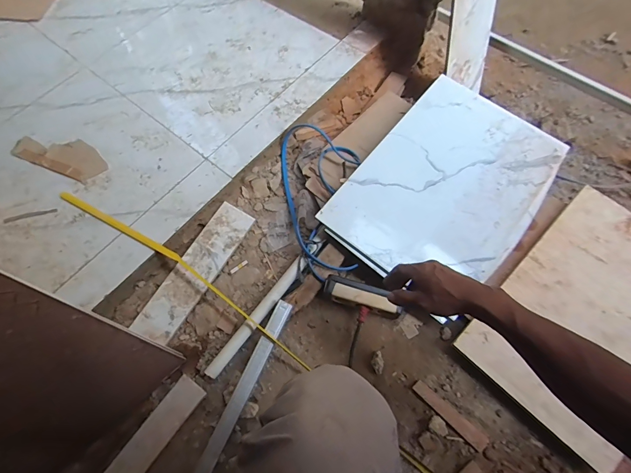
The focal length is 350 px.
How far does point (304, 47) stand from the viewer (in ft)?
3.132

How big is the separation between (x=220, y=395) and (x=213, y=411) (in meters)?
0.029

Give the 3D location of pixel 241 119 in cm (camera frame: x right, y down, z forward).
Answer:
(-18.3, -29.1, 86.9)

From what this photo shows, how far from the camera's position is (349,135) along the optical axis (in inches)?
34.46

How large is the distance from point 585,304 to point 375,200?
0.445 m

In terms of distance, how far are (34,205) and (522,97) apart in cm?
135.1

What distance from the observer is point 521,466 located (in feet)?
1.976

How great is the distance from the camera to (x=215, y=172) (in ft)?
2.619

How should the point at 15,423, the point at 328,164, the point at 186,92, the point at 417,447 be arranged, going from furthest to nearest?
the point at 186,92, the point at 328,164, the point at 417,447, the point at 15,423

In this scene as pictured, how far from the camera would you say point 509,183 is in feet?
2.510

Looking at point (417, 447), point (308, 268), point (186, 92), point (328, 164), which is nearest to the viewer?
point (417, 447)

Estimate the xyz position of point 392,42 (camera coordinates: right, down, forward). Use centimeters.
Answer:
(22.1, -55.5, 99.8)

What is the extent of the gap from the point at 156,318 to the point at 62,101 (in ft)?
2.167

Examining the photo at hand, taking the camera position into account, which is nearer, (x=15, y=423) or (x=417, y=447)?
(x=15, y=423)

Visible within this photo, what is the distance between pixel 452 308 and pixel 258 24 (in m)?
0.978

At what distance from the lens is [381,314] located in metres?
0.717

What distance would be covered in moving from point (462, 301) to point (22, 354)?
573 mm

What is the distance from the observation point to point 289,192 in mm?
846

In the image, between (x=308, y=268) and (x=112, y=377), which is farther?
(x=308, y=268)

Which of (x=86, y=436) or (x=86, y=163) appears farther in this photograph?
(x=86, y=163)

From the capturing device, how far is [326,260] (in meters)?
0.748

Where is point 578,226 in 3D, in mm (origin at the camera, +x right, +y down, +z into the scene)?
(548, -20, 727)

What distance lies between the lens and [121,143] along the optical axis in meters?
0.852
